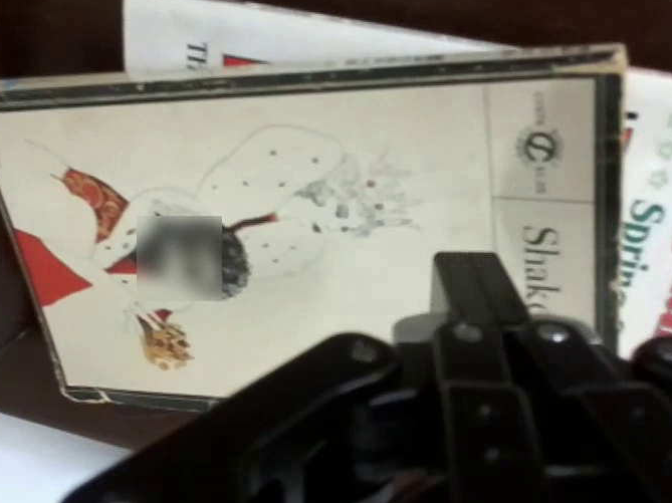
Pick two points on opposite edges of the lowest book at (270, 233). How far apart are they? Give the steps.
True size: about 17.2 cm
Endpoints: (16, 248), (619, 213)
Size in the image = sqrt((619 - 16)^2 + (248 - 213)^2) = 604 px
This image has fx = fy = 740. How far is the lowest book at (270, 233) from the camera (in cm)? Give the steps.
Depth = focal length * true size / size in the image = 740 * 17.2 / 604 = 21.1 cm
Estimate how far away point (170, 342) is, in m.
0.231
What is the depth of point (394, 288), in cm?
20.1
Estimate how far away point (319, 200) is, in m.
0.195
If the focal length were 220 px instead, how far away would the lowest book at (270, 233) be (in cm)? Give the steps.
Depth = focal length * true size / size in the image = 220 * 17.2 / 604 = 6.3 cm
